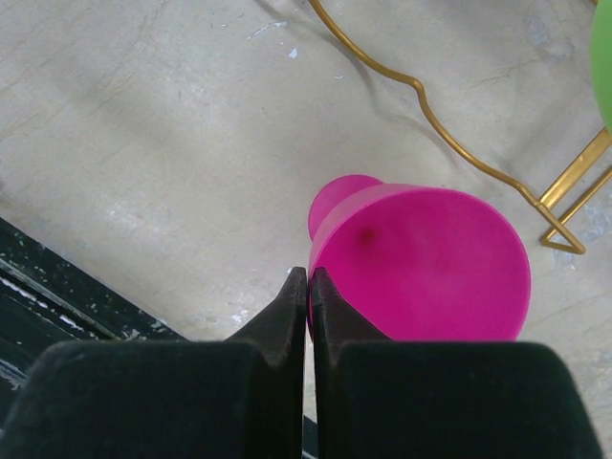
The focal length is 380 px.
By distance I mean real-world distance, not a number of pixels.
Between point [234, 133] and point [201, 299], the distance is 5.3 inches.
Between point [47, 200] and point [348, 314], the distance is 11.3 inches.
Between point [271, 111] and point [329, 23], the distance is 2.9 inches.
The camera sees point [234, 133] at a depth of 11.1 inches.
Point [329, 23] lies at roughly 10.4 inches from the camera.
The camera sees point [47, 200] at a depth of 11.2 inches.
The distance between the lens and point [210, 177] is 11.3 inches.
